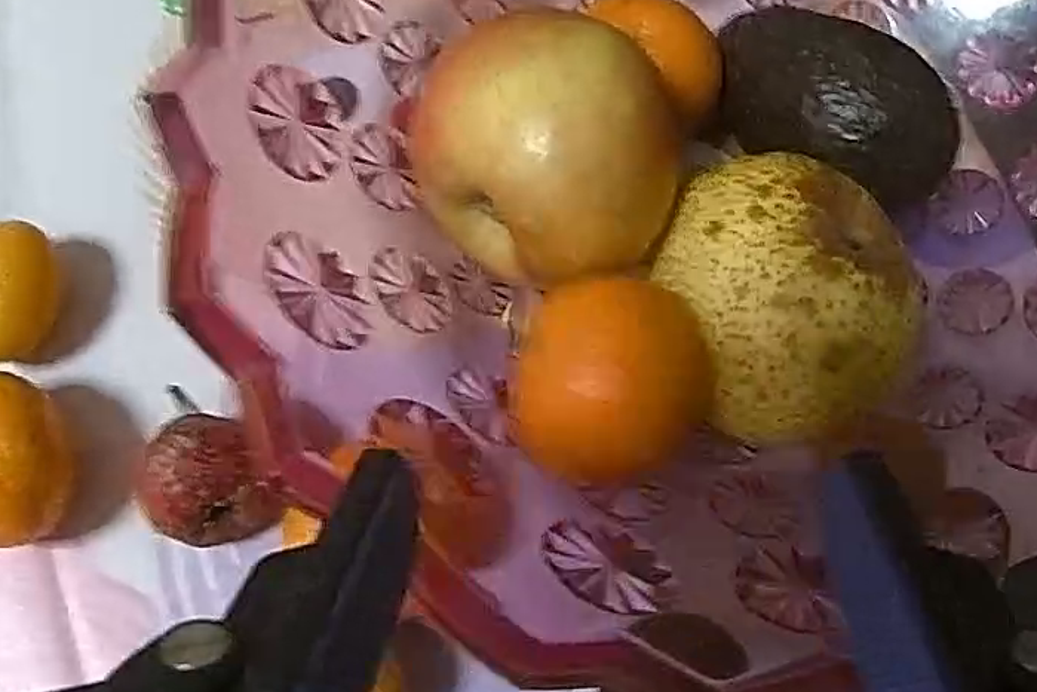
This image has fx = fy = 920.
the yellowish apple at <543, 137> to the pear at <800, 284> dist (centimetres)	6
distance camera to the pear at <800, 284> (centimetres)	19
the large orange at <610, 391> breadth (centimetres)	4
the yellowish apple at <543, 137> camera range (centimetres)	19
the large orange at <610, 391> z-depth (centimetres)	18
